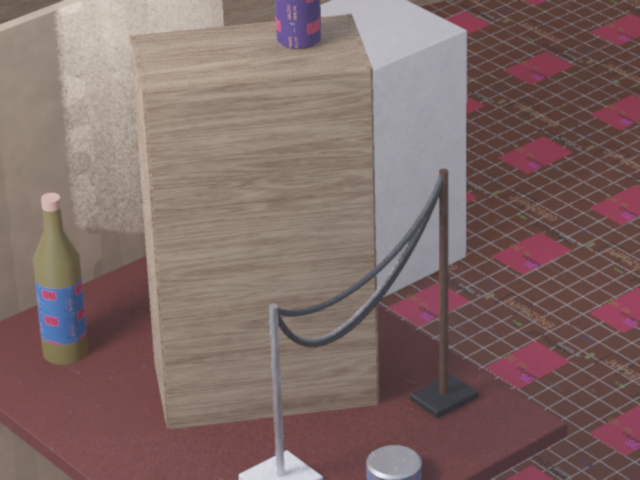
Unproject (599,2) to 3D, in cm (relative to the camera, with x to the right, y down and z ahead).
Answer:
(73.4, -62.4, 673.8)

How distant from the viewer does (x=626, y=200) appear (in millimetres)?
5892

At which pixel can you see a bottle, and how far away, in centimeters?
(59, 290), 418.1 centimeters

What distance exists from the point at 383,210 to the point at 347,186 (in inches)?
60.92

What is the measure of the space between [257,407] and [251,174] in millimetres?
432

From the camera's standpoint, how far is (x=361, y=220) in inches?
155.47

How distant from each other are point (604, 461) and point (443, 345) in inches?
42.50

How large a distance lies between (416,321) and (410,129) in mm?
417

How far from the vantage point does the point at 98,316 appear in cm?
437.8

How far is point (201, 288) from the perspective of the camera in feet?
13.02

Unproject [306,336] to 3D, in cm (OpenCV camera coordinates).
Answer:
(-2.1, 15.2, 404.6)

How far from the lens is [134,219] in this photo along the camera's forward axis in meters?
4.51

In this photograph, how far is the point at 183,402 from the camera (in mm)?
4075

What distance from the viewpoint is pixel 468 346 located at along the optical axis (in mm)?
5410

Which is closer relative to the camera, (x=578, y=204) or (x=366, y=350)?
(x=366, y=350)

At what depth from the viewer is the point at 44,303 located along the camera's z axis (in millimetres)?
4203

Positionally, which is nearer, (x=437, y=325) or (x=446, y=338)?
(x=446, y=338)

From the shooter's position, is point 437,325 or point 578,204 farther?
point 578,204
